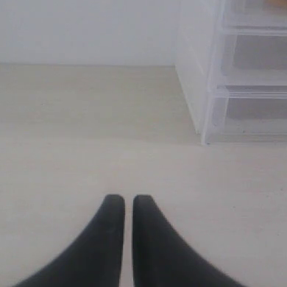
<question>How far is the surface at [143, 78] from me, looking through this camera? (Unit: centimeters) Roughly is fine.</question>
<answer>Maybe 62 centimeters.</answer>
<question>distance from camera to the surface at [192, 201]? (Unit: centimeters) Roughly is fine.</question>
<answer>It's 38 centimeters away.</answer>
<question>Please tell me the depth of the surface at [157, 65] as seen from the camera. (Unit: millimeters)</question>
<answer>I'd say 662 millimeters.</answer>
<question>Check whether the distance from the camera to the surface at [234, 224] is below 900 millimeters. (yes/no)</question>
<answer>yes</answer>
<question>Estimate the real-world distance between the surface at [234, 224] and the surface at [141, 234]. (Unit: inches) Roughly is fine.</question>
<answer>12 inches or so.</answer>
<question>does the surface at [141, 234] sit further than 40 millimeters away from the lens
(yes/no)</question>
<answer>yes</answer>
